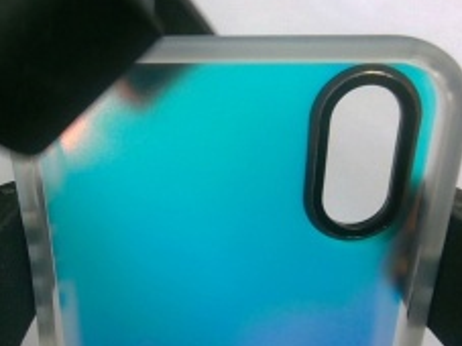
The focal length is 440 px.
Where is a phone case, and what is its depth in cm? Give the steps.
Location: (233, 306)
Endpoints: (31, 246), (440, 246)
Apparent size = 440 − 31 = 409 px
Physical size ≈ 7.1 cm
Depth = focal length × physical size / apparent size = 440 × 7.1 / 409 = 7.6 cm
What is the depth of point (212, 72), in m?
0.069
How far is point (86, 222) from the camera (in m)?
0.074
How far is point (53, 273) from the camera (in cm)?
7.9
